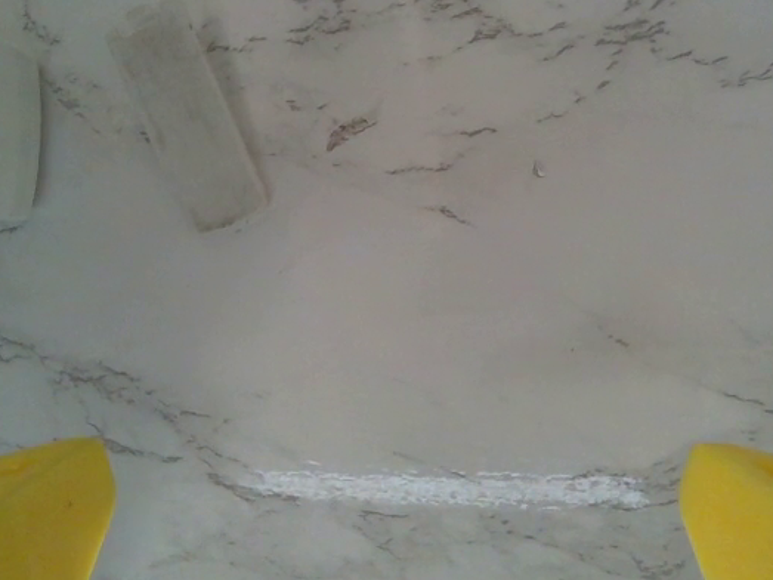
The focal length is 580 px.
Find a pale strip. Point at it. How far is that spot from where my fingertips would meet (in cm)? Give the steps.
Where the fingertips would meet: pixel (396, 472), depth ≈ 9.3 cm
Pale strip: pixel (195, 110), depth ≈ 15.3 cm
Ahead = object depth - fingertip depth = 15.3 - 9.3 = 6.0 cm
Right of the fingertips ≈ -5.3 cm
Down from the fingertips ≈ -7.2 cm
Total distance = √(ahead² + right² + down²) = √(6.0² + (-5.3)² + (-7.2)²) = 10.8 cm
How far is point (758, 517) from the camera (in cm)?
7.4
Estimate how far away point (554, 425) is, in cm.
14.7
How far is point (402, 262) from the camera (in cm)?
15.2
